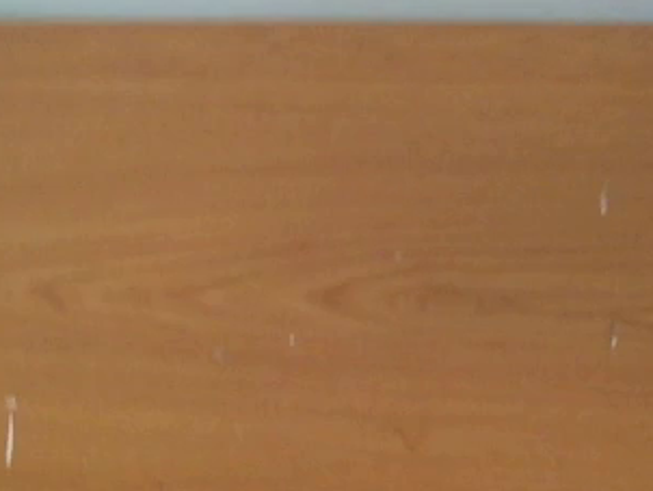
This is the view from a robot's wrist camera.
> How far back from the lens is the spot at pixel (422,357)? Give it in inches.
Around 15.5 in.
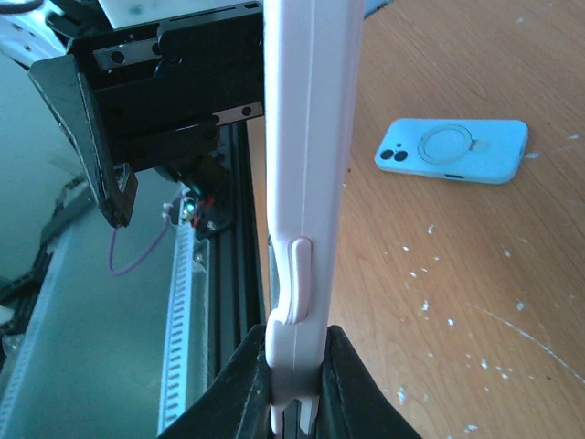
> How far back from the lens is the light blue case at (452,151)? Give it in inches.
Around 15.2 in.
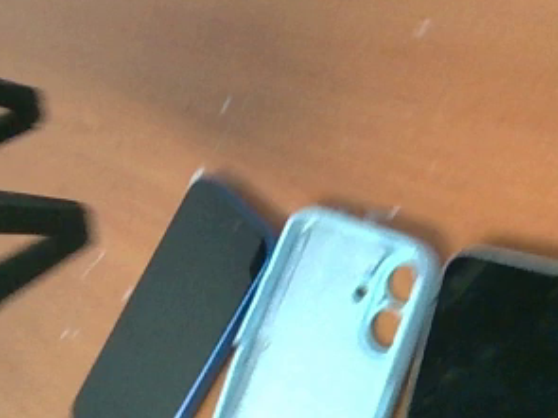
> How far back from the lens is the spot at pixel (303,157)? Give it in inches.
Around 12.8 in.
